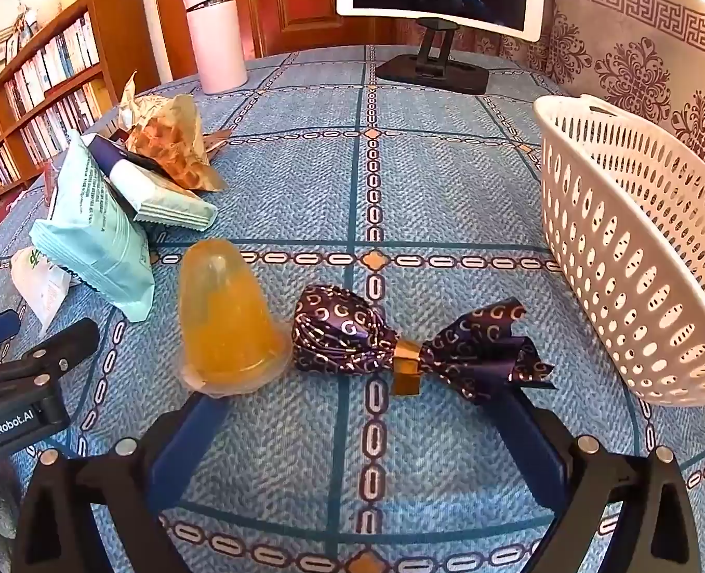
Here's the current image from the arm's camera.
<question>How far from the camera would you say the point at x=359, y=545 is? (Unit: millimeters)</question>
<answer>78 millimeters</answer>
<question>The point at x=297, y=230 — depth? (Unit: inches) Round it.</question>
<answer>6 inches</answer>
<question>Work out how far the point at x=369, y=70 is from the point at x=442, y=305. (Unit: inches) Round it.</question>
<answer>14 inches</answer>
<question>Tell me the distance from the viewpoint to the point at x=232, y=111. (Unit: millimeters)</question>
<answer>279 millimeters</answer>
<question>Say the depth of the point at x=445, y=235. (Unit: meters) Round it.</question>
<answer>0.16 meters</answer>
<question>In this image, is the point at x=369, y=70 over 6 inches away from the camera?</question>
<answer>Yes</answer>
